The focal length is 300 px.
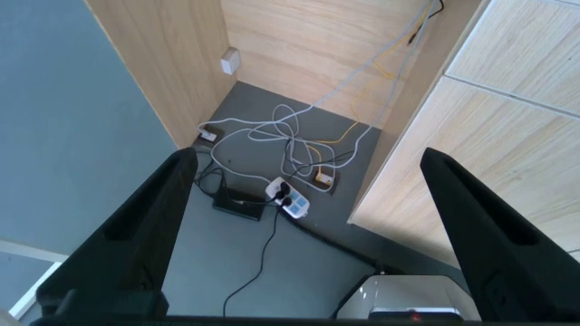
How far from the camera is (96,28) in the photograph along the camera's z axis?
80.0 centimetres

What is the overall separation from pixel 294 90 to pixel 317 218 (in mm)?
544

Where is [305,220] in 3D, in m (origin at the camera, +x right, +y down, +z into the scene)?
(0.061, 0.198, 1.112)

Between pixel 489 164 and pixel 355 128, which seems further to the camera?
pixel 355 128

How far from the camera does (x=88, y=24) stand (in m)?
0.78

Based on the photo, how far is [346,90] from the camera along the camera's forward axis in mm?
1164

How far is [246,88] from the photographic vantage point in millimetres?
1353

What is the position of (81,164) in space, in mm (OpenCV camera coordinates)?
(-726, -7, 1058)

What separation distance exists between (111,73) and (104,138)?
0.30 meters

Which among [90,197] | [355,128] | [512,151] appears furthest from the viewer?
[355,128]

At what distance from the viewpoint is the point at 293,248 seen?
1071 millimetres

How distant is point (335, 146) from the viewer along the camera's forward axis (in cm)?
123.0

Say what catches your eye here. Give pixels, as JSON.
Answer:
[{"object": "cables", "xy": [291, 137]}]

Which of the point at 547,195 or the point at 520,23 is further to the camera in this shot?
the point at 547,195

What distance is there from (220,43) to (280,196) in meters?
0.63

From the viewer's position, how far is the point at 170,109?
3.419 feet

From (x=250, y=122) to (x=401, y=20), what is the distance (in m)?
0.67

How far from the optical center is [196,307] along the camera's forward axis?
0.99 meters
